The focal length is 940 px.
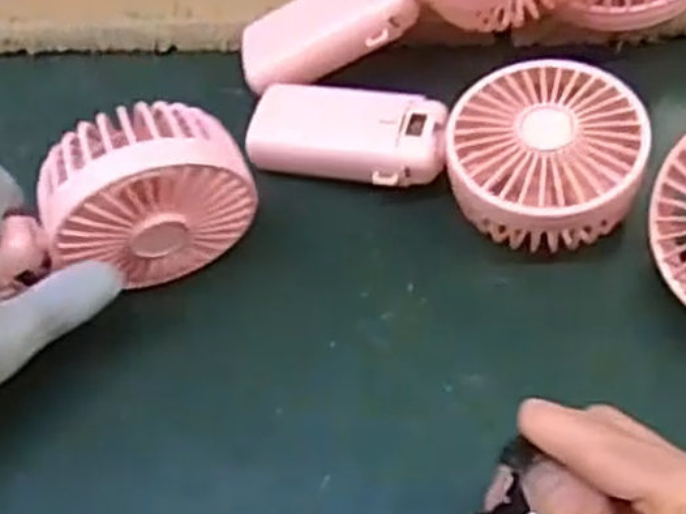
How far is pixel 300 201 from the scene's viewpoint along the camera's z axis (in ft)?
1.484

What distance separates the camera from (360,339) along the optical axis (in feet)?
1.353

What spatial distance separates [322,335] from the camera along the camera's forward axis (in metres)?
0.415

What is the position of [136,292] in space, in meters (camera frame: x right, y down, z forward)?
(-0.095, 0.016, 0.430)

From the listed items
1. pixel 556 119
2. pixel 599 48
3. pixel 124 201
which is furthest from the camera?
pixel 599 48

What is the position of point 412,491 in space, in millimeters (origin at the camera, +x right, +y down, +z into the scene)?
(28, 95, 379)

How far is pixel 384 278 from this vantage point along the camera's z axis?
428 mm

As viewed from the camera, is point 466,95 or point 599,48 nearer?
point 466,95

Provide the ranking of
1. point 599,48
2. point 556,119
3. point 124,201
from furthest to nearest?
1. point 599,48
2. point 556,119
3. point 124,201

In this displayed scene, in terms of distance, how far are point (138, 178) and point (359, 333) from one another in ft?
0.384

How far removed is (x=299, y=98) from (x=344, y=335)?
12.3 centimetres

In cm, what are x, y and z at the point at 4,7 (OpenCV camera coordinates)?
(-18.9, -13.9, 52.5)

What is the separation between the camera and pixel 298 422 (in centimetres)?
39.7

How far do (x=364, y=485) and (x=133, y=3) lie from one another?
0.976 ft

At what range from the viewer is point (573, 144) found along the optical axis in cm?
40.7

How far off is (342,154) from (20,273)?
0.151m

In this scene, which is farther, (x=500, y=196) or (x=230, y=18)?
(x=230, y=18)

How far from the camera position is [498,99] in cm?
42.9

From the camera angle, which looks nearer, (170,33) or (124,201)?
(124,201)

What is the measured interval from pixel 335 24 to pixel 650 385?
225mm

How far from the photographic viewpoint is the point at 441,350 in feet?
1.340

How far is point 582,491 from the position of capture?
295 millimetres

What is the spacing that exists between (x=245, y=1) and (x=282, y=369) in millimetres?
216
